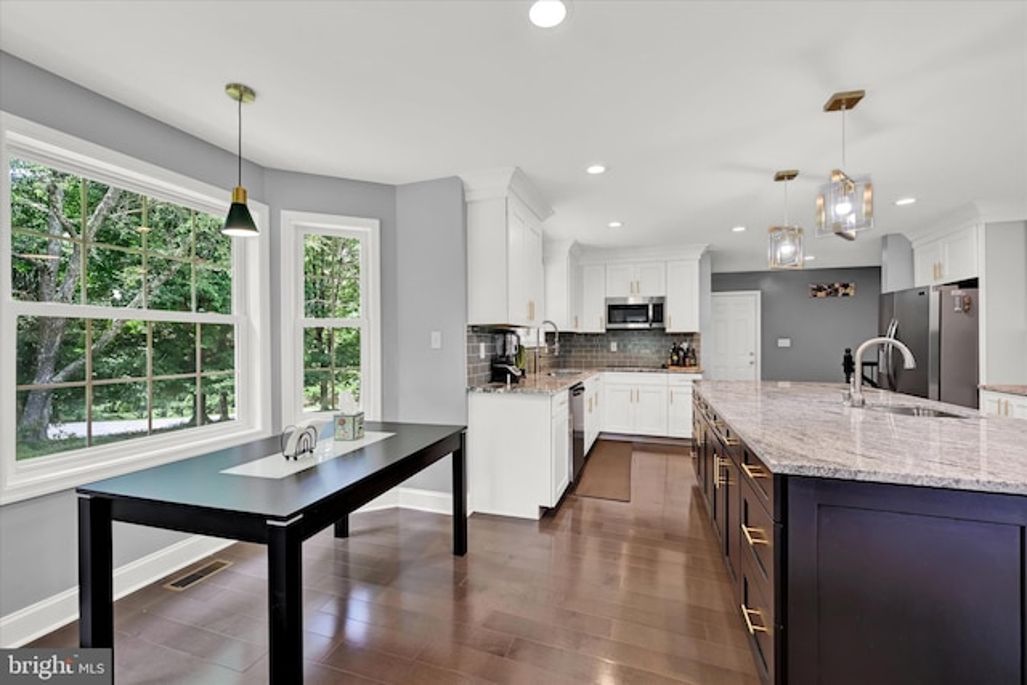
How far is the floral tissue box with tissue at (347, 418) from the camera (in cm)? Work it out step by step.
Edges: (348, 390), (349, 440)
Actual size ≈ 25.1 cm
Apparent size = √((349 - 348)² + (440 - 390)²) = 50 px
Focal length ≈ 440 px
Distance = focal length · actual size / apparent size = 440 · 25.1 / 50 = 220.9 cm
